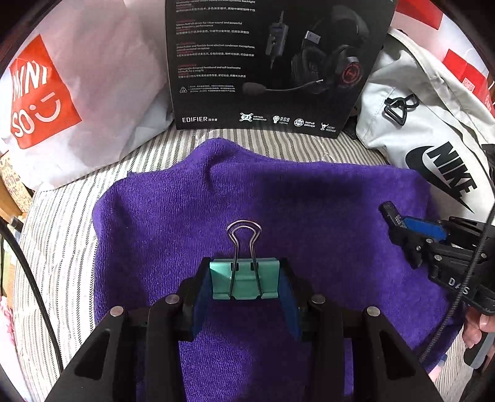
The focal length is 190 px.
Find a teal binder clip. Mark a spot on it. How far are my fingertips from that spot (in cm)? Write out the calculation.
Where the fingertips would meet: at (244, 263), depth ≈ 13.1 cm
Teal binder clip: at (253, 278), depth ≈ 10.8 cm
Forward = object depth − fingertip depth = 10.8 − 13.1 = -2.3 cm
Right of the fingertips ≈ 0.5 cm
Down from the fingertips ≈ 0.3 cm
Straight-line distance = √(forward² + right² + down²) = √((-2.3)² + 0.5² + 0.3²) = 2.4 cm
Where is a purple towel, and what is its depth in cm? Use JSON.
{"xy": [157, 222], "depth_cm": 12.2}
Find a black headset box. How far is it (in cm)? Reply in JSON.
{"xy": [263, 64], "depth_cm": 13.6}
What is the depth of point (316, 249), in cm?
13.8
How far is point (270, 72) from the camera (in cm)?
14.3
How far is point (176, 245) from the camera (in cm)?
12.7
